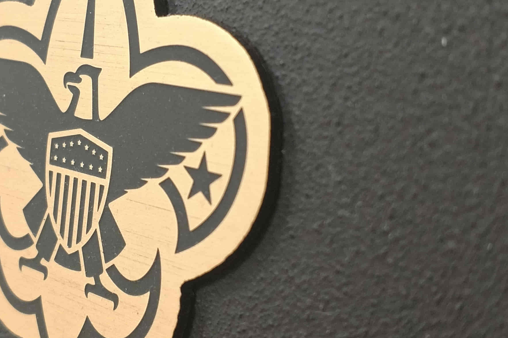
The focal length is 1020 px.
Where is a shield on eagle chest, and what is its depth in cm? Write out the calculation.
Position in the image: (76, 185)
Edges: (74, 250), (79, 129)
Size in pixels = √((79 - 74)² + (250 - 129)²) = 121 px
Physical size ≈ 1.6 cm
Depth = focal length · physical size / size in pixels = 1020 · 1.6 / 121 = 13.5 cm
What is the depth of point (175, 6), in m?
0.122
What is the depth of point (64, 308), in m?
0.137
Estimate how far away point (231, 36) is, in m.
0.114
